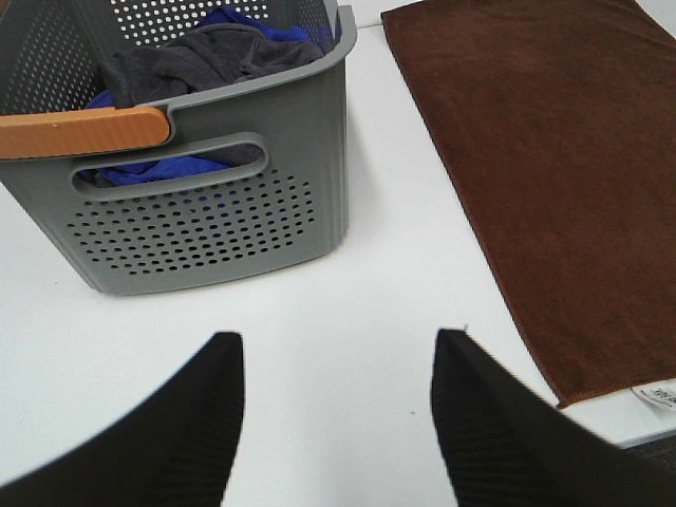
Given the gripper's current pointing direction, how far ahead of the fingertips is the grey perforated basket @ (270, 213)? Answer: 26.3 cm
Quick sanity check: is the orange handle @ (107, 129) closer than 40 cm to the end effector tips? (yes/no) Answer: yes
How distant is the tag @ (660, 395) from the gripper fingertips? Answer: 33.0 cm
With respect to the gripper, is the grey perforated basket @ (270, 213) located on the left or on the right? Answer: left
